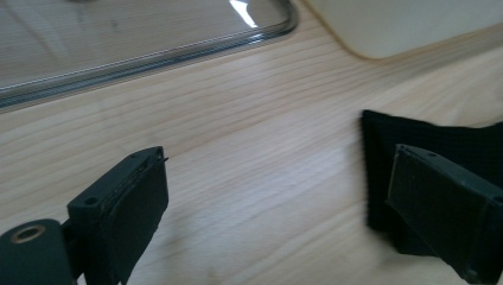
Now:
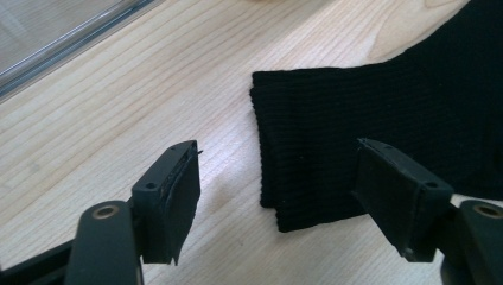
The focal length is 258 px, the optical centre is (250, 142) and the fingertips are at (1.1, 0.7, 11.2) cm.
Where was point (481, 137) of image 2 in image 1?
out of view
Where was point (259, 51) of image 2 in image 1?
[362, 96]
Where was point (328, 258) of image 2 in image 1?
out of view
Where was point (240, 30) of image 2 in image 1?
[346, 76]
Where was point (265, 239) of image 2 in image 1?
[371, 260]
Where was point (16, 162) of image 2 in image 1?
[136, 129]
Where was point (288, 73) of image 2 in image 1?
[391, 117]
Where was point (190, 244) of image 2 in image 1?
[291, 249]
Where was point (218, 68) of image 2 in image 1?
[328, 100]
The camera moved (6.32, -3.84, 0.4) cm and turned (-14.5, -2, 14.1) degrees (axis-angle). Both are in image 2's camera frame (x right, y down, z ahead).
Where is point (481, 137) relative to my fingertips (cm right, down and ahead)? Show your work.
Match in image 1: out of view, so can't triangulate
Depth ≈ 13.7 cm
Right of the camera = (x - centre x) × depth / focal length = (481 - 250) × 13.7 / 258 = 12.3 cm
Down from the camera = (y - centre y) × depth / focal length = (137 - 142) × 13.7 / 258 = -0.3 cm
From the fingertips = (right, down, depth) - fingertips = (12.3, -0.3, 13.7) - (1.1, 0.7, 11.2) = (11.2, -1.0, 2.5) cm
Between the fingers? no
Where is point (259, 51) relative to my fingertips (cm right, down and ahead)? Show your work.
Match in image 1: (362, 96)
Lens distortion: small
Without the rotation = (362, 96) rotated by (14.5, 2, -14.1) degrees = (360, -8)
Disparity in x = 360 - 259 = 101 px
Pixels from centre = 360 - 250 = 110 px
Depth = (focal length × move right - pixels from centre × move ahead) / disparity = (258 × 6.32 - 110 × 0.4) / 101 = (1630.56 - 44) / 101 = 1586.56 / 101 = 15.7 cm
Right of the camera = (x - centre x) × depth / focal length = (259 - 250) × 15.7 / 258 = 0.5 cm
Down from the camera = (y - centre y) × depth / focal length = (51 - 142) × 15.7 / 258 = -5.5 cm
From the fingertips = (right, down, depth) - fingertips = (0.5, -5.5, 15.7) - (1.1, 0.7, 11.2) = (-0.6, -6.2, 4.5) cm
Between the fingers? no
